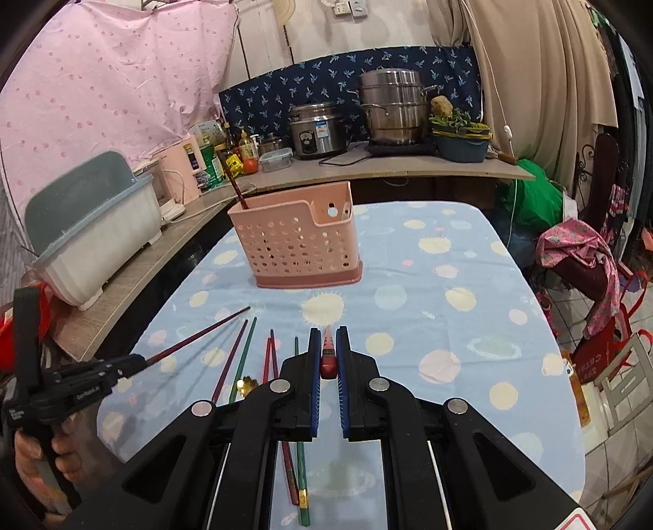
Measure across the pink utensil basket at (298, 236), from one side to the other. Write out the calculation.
Actual span ≈ 16.1 cm
Opposite edges: (287, 190), (303, 287)
Span in the image = √((303 − 287)² + (287 − 190)²) = 98 px
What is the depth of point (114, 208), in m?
0.421
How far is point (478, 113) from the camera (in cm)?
87.7
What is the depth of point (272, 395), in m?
0.069
